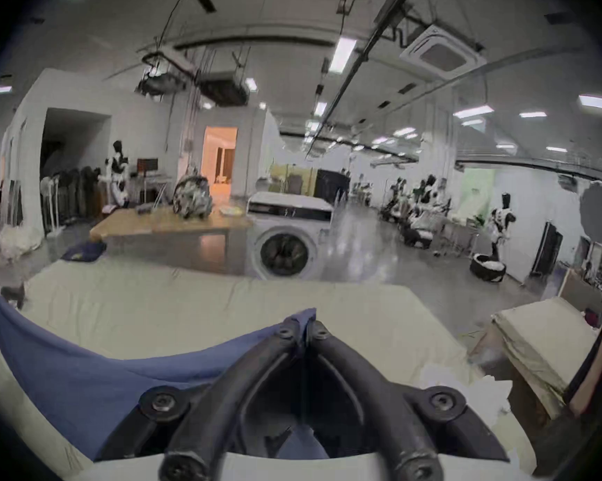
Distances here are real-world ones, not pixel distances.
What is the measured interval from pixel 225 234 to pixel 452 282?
10.080ft

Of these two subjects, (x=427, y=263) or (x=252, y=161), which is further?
(x=252, y=161)

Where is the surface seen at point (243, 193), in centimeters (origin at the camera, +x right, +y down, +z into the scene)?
(-186.3, -152.0, 606.0)

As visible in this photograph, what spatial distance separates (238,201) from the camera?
19.481 feet

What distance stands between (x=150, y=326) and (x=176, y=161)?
239.35 inches

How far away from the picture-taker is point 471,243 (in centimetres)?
383.6

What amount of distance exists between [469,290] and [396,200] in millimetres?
4674

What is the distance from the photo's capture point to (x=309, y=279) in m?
1.483

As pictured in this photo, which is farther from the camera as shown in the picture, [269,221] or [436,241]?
[436,241]

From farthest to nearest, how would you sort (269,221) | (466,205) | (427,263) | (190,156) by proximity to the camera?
(190,156), (466,205), (427,263), (269,221)

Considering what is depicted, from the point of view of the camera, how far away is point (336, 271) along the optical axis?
96.69 inches

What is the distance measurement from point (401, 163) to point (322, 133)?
3482 mm

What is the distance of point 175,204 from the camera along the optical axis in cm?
112.6

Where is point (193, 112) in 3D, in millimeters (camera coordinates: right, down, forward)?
(-3425, -4051, 4786)

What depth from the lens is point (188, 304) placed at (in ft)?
2.090

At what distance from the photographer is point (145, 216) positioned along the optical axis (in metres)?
1.025

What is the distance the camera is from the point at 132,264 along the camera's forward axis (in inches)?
30.54

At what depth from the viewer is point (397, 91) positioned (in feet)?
18.896

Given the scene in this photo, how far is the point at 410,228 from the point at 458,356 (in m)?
3.785

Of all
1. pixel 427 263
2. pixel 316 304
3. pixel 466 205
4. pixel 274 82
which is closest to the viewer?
pixel 316 304

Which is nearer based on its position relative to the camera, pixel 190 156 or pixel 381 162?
pixel 190 156

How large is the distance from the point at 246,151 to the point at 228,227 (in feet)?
17.985

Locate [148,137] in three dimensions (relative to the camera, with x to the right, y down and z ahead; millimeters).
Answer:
(-4338, -2887, 3976)
